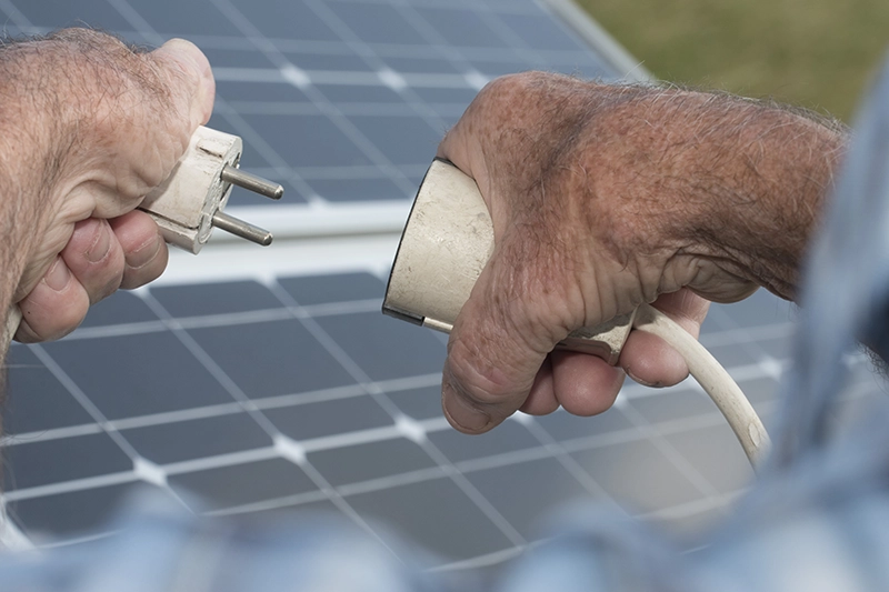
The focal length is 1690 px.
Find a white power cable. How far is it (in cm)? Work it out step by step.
Position in the image: (710, 381)
Edge pixels: (646, 304), (768, 450)
Apparent size = √((768 - 646)² + (450 - 304)²) = 190 px
Real size ≈ 5.7 cm
Distance from the camera = focal length · real size / apparent size = 1690 · 5.7 / 190 = 50.7 cm
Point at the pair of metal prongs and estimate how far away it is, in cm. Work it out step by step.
Position in the image: (255, 188)
Edge pixels: (246, 238), (248, 172)
Apparent size = √((248 - 246)² + (238 - 172)²) = 66 px
Real size ≈ 2.0 cm
Distance from the camera = focal length · real size / apparent size = 1690 · 2.0 / 66 = 51.2 cm
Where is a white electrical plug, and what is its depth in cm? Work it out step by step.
Position in the image: (206, 193)
Edge pixels: (167, 241), (242, 142)
Apparent size = √((242 - 167)² + (241 - 142)²) = 124 px
Real size ≈ 3.8 cm
Distance from the camera = focal length · real size / apparent size = 1690 · 3.8 / 124 = 51.8 cm
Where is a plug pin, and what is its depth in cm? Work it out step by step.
Position in the image: (251, 182)
Edge pixels: (222, 171), (283, 193)
Apparent size = √((283 - 222)² + (193 - 171)²) = 65 px
Real size ≈ 2.0 cm
Distance from the camera = focal length · real size / apparent size = 1690 · 2.0 / 65 = 52.0 cm
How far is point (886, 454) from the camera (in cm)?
28.3
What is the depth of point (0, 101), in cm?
45.8
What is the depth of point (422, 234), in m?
0.50
